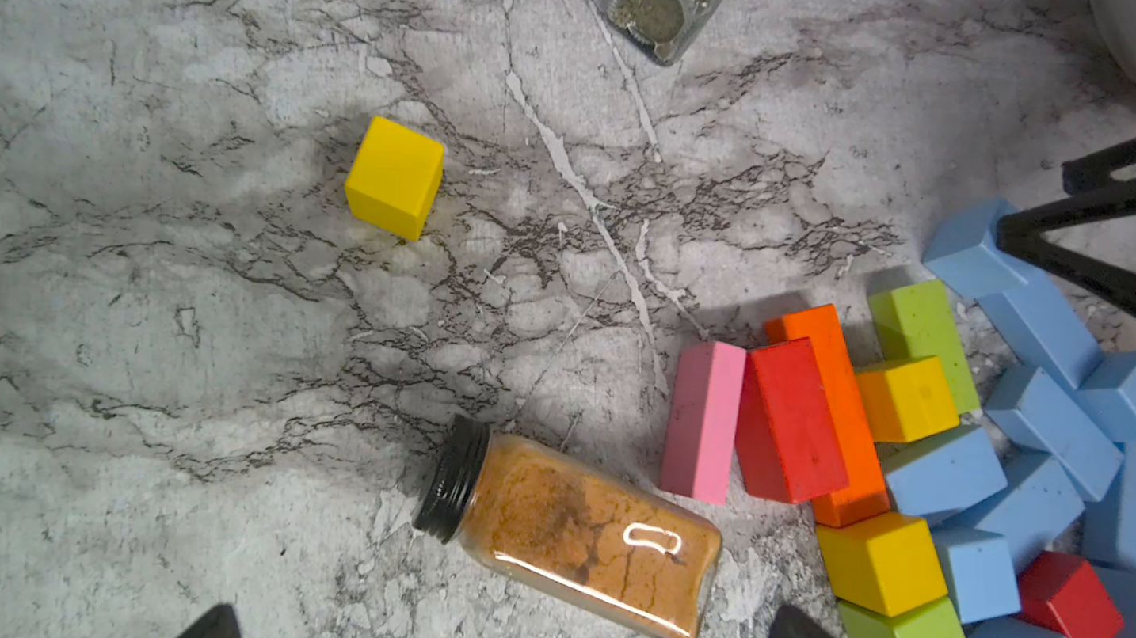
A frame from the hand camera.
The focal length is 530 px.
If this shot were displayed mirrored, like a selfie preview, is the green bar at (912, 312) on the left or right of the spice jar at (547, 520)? Left
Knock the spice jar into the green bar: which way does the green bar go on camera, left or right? Right
